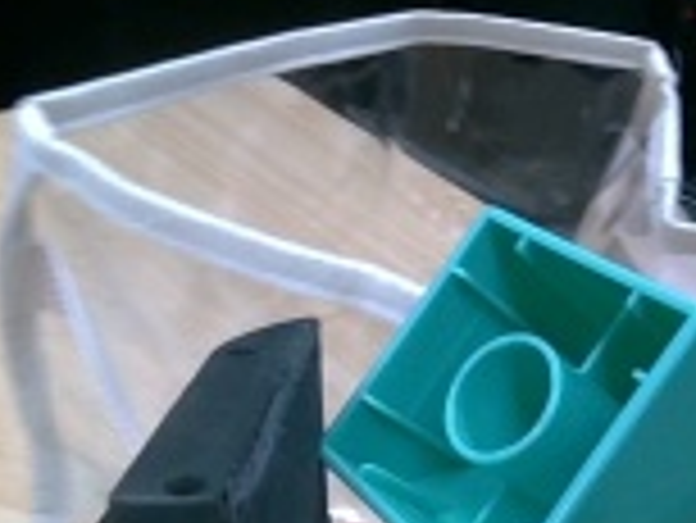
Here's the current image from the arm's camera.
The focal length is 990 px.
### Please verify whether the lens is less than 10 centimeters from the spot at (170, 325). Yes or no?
no

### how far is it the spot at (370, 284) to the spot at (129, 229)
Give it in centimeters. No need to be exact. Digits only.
6

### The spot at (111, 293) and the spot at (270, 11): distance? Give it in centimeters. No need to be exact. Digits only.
151

